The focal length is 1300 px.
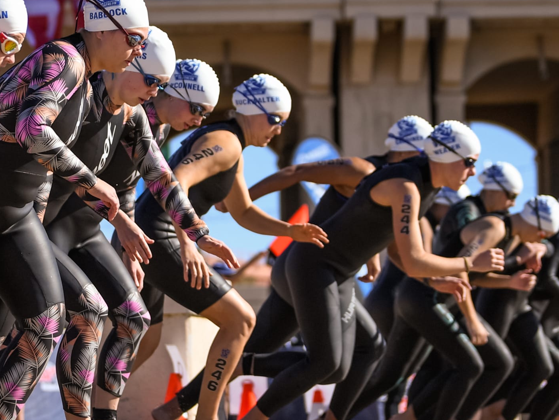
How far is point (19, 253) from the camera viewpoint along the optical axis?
230 inches

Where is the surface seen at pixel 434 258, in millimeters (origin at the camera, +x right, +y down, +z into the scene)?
(1000, 316, 8476)

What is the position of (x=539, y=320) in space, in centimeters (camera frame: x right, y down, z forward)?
(219, 93, 1112)

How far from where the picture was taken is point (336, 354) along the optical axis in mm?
8411

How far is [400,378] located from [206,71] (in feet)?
12.5

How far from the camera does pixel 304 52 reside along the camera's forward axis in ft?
86.9

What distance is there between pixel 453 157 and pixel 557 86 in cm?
2334

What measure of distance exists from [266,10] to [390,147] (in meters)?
15.8

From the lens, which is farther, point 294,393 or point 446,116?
point 446,116

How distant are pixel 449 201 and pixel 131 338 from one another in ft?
18.7

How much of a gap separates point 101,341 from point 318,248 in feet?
5.10

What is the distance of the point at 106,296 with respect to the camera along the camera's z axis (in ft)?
22.9

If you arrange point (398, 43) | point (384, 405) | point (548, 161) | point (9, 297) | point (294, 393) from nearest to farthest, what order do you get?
point (9, 297) < point (294, 393) < point (384, 405) < point (398, 43) < point (548, 161)

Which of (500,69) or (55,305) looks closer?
(55,305)

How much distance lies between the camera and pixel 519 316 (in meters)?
11.1

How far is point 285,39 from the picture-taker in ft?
87.0

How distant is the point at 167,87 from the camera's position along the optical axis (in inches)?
304

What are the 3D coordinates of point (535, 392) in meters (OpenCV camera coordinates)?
(2.18, 1.56, 11.22)

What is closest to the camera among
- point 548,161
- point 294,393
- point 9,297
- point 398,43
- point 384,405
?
point 9,297

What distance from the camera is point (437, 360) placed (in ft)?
37.9

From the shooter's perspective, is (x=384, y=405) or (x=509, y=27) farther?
(x=509, y=27)

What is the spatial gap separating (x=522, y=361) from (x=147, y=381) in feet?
10.8

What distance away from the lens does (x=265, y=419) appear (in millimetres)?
8772
